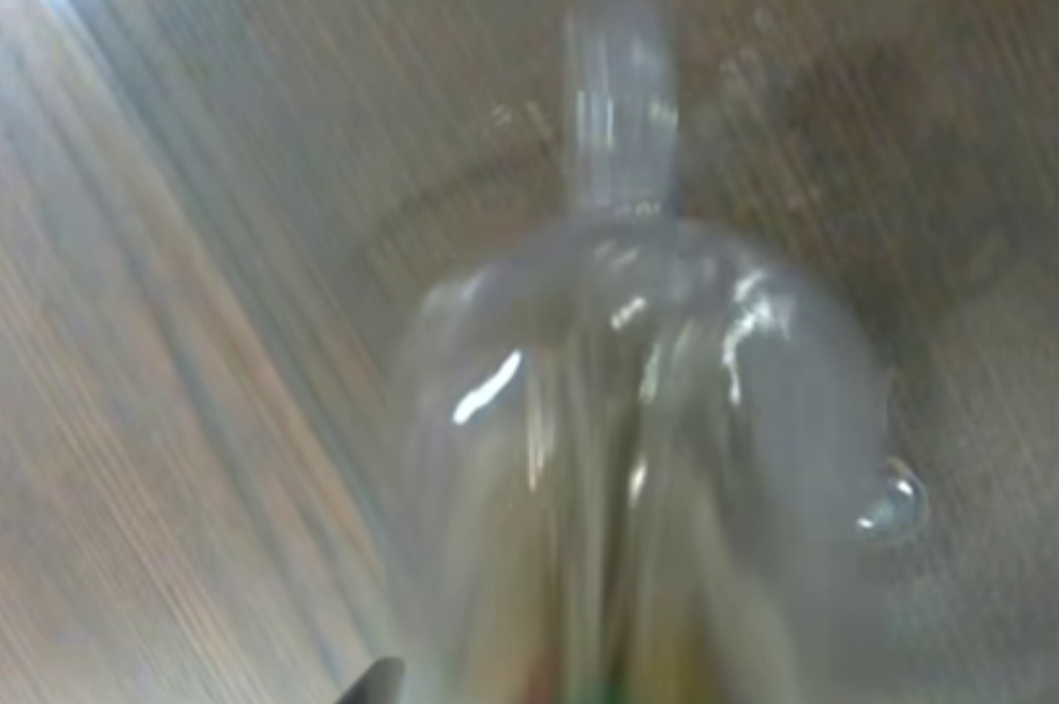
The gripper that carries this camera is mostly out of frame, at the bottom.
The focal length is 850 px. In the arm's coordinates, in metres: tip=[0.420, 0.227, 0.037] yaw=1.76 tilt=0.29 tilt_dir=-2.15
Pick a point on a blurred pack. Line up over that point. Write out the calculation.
Blurred pack: at (619, 499)
Where the gripper would land: (599, 554)
Offset right in the picture ≈ 0.003 m
Offset up in the picture ≈ 0.010 m
Picture right, in the arm's axes = (cos(yaw), sin(yaw)) = (cos(1.76), sin(1.76)) = (-0.188, 0.982)
Picture up, in the arm's axes = (-sin(yaw), cos(yaw)) = (-0.982, -0.188)
Move = offset right × picture right + offset up × picture up = 0.003 × (-0.188, 0.982) + 0.010 × (-0.982, -0.188) = (-0.010, 0.001) m
Target = tip + move = (0.420, 0.227) + (-0.010, 0.001) = (0.410, 0.228) m
Length of the move = √((-0.010)² + 0.001²) = 0.010 m
Lined up before moving (within 0.02 m)? 0.010 < 0.02, so yes
